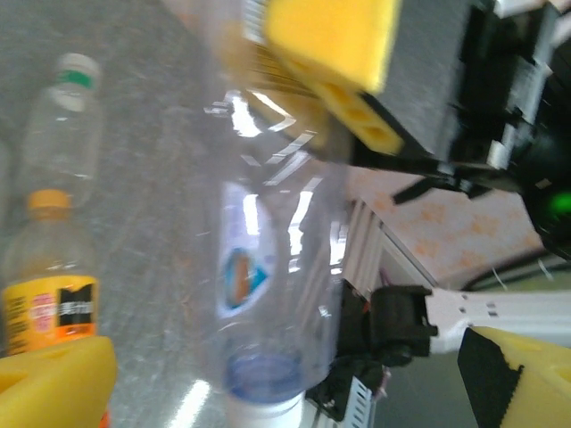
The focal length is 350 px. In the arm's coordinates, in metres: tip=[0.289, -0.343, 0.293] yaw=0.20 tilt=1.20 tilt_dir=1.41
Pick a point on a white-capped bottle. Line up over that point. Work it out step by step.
White-capped bottle: at (60, 152)
Going straight down, the gripper lands at: (47, 416)
Error right in the picture: about -0.068 m, ignoring height (the point only appears right of the landing spot because of the viewpoint)
Error up in the picture: about 0.189 m
Picture right, in the arm's axes = (cos(yaw), sin(yaw)) = (cos(0.20), sin(0.20)) = (0.980, 0.199)
Picture up, in the arm's axes = (-sin(yaw), cos(yaw)) = (-0.199, 0.980)
Move = error right * picture right + error up * picture up = -0.068 * (0.980, 0.199) + 0.189 * (-0.199, 0.980) = (-0.104, 0.172) m
New position = tip + move = (0.289, -0.343) + (-0.104, 0.172) = (0.185, -0.171) m
Distance to move = sqrt((-0.104)^2 + 0.172^2) = 0.201 m
Lined up to begin with (within 0.02 m)? 0.201 >= 0.02, so no
